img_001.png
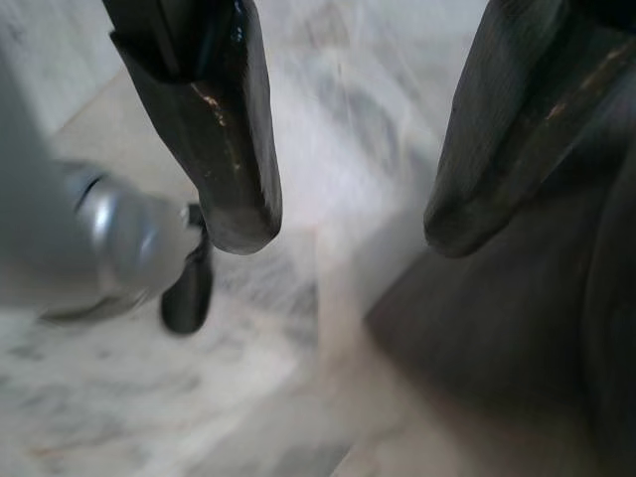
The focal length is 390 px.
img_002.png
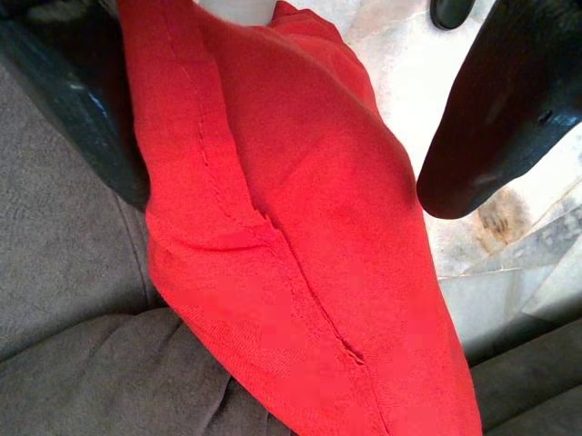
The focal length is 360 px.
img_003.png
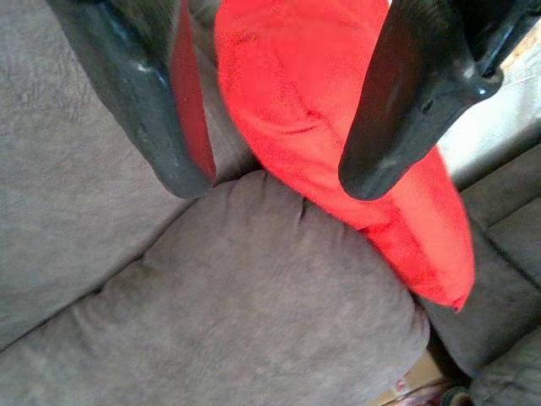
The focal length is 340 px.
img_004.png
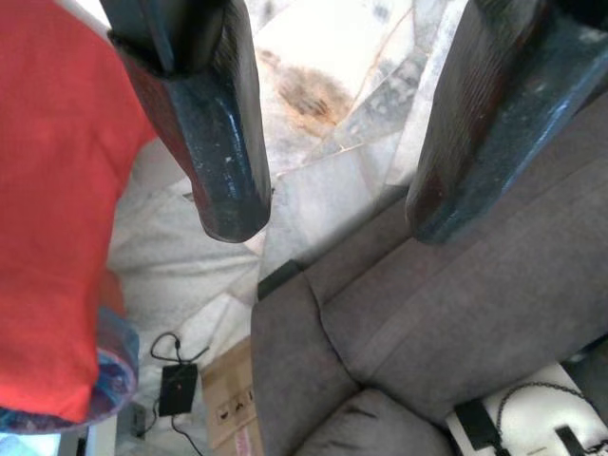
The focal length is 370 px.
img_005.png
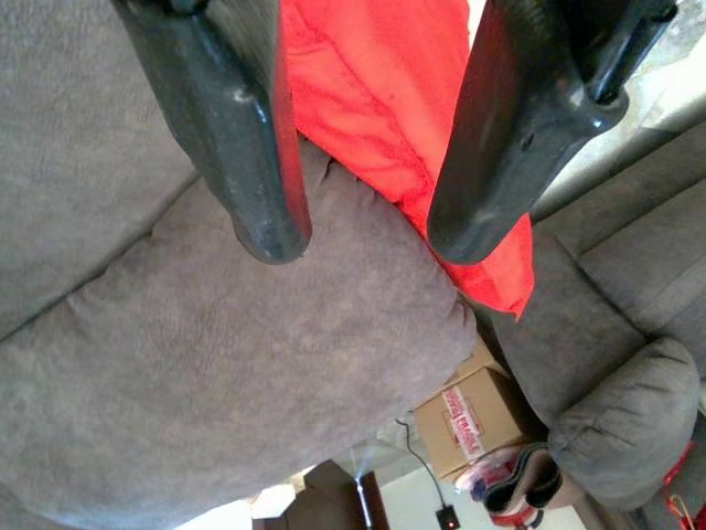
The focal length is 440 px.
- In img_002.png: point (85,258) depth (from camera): 178 millimetres
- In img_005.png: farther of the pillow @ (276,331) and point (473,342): Point (473,342)
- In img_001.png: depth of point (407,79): 711 millimetres
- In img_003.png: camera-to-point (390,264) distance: 326 millimetres
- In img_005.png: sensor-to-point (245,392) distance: 334 millimetres
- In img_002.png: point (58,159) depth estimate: 164 millimetres
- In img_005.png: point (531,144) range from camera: 63 millimetres
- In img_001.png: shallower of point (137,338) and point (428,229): Point (428,229)
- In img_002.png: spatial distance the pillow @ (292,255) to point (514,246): 893 millimetres
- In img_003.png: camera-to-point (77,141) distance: 225 millimetres
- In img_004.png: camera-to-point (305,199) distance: 926 millimetres
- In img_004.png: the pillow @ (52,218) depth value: 414 millimetres
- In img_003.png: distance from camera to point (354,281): 262 millimetres
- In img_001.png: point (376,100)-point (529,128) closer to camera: Point (529,128)
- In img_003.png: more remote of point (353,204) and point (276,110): Point (353,204)
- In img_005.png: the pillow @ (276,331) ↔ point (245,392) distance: 60 millimetres
